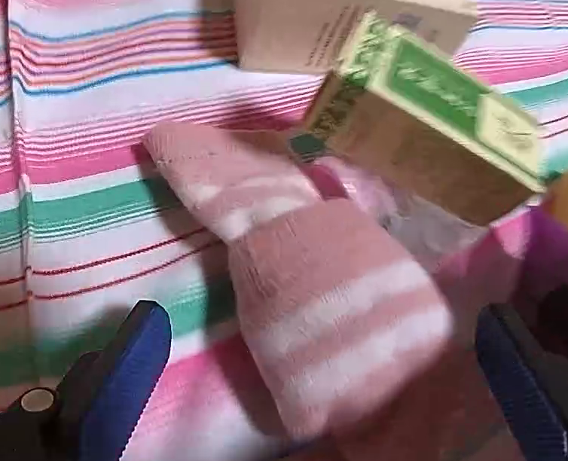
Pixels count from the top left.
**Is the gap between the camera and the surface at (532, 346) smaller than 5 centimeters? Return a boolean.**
False

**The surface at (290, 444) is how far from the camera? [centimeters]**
12.7 centimeters, roughly.

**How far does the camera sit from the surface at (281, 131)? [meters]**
Maybe 0.175 meters.

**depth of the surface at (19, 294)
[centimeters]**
I'd estimate 12.3 centimeters.

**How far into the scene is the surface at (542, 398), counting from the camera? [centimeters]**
Somewhere near 7.3 centimeters.

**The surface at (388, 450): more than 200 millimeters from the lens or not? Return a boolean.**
False

